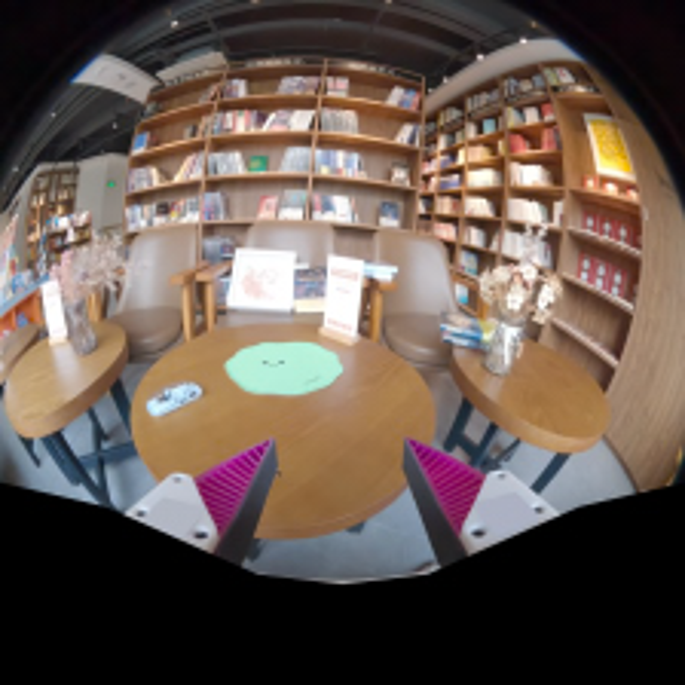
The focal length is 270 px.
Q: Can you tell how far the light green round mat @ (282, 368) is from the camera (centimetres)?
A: 55.5
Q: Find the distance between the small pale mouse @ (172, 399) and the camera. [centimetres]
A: 39.1
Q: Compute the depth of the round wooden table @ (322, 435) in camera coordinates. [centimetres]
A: 39.6
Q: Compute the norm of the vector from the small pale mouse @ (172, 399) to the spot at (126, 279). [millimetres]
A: 1153
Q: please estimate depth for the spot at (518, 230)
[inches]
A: 82.1
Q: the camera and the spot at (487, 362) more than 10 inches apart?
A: yes
